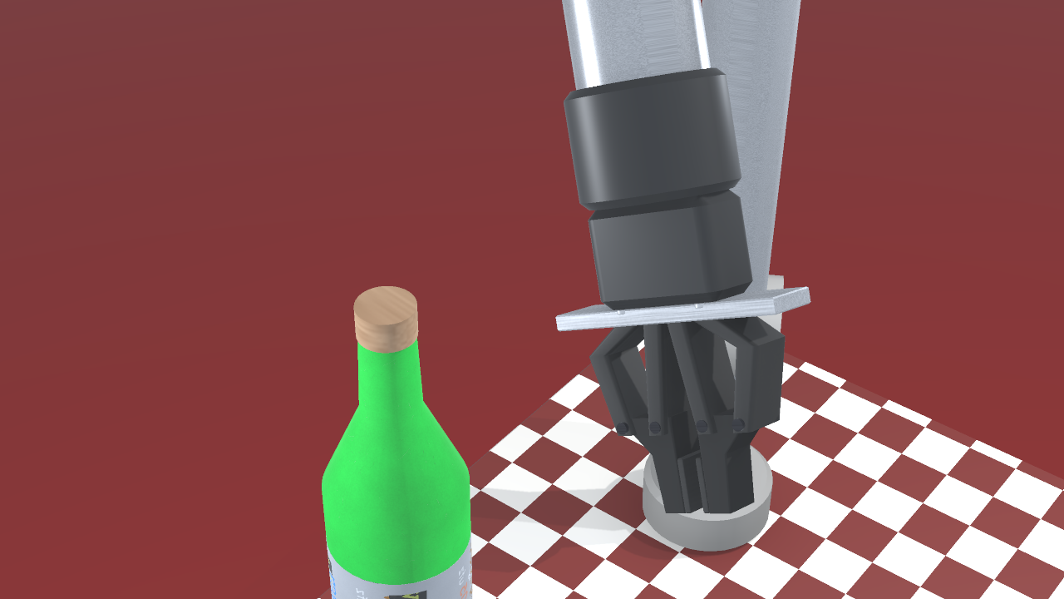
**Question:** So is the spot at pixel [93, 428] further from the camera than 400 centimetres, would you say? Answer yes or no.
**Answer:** no

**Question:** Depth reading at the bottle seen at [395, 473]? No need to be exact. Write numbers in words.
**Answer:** eighty-eight centimetres

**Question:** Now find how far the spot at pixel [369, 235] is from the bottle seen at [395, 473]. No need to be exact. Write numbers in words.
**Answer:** one hundred ninety-five centimetres

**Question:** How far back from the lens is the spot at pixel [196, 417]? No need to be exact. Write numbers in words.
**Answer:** two hundred forty-six centimetres

